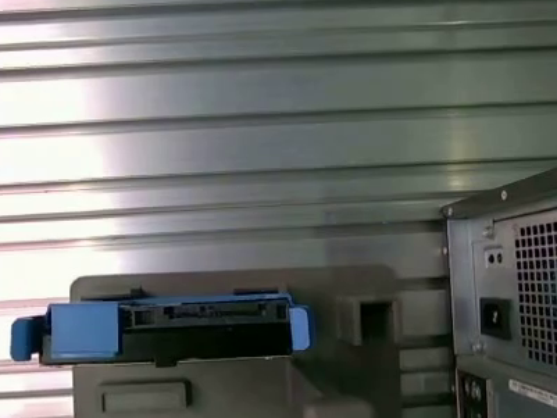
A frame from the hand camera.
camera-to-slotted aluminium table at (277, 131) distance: 38.7 centimeters
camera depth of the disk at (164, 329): 21.1 centimeters
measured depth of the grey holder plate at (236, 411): 35.0 centimeters
